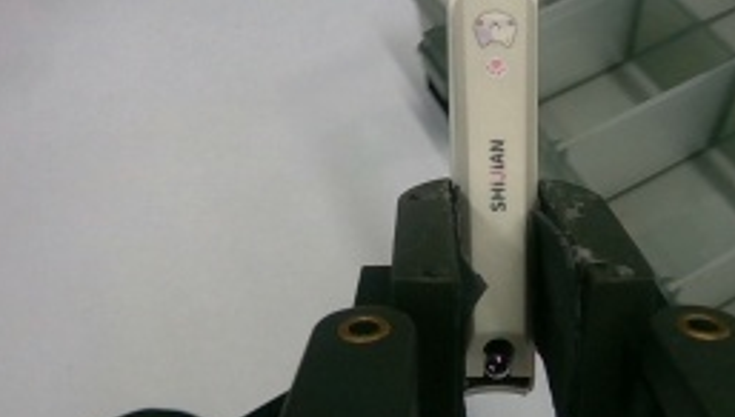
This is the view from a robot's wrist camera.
Euclidean distance the slim cream-white stick at pixel column 493, row 121 to the surface at column 676, row 347	41 millimeters.
